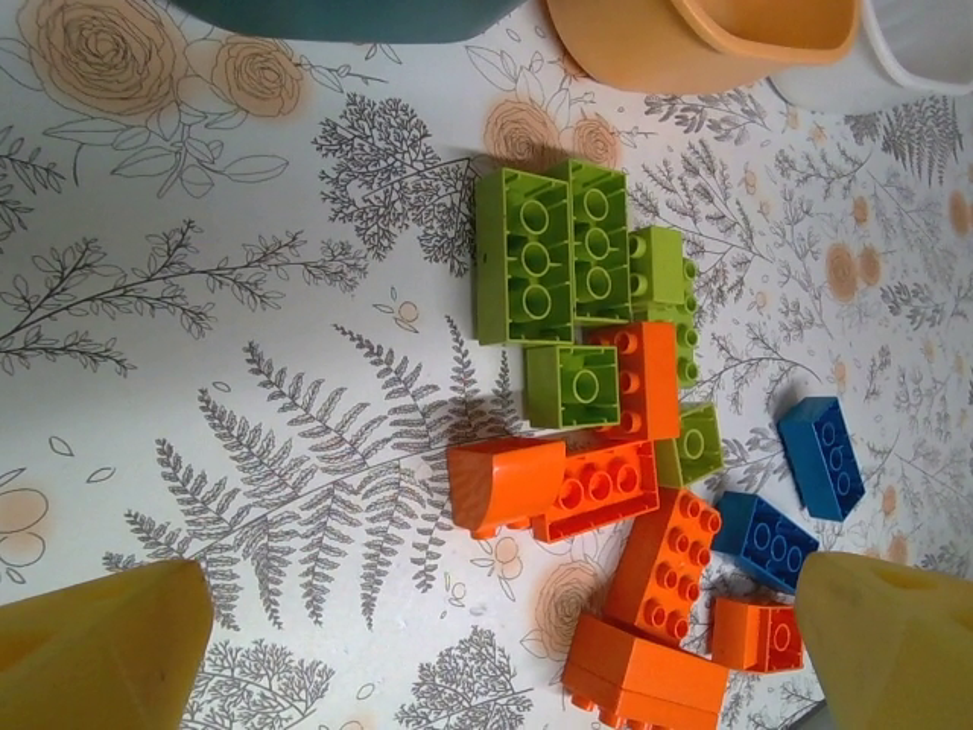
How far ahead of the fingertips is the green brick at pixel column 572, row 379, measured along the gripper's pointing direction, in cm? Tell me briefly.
13 centimeters from the fingertips.

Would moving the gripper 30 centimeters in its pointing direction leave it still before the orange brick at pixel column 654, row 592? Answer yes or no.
no

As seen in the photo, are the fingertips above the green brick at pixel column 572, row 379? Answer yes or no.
No.

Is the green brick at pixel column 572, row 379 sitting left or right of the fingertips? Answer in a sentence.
Pretty sure it's right.

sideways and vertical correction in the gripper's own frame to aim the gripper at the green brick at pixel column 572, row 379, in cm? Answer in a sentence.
To center the green brick at pixel column 572, row 379 on the tool axis, the gripper moves 3 centimeters to the right and 3 centimeters down.

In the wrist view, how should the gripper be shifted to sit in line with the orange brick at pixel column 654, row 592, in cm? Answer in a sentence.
Shift 7 centimeters to the right and 12 centimeters down.

